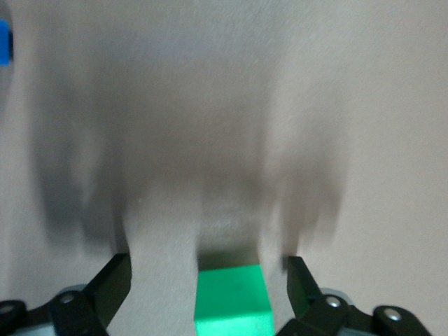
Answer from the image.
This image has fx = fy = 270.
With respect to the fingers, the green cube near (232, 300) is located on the right.
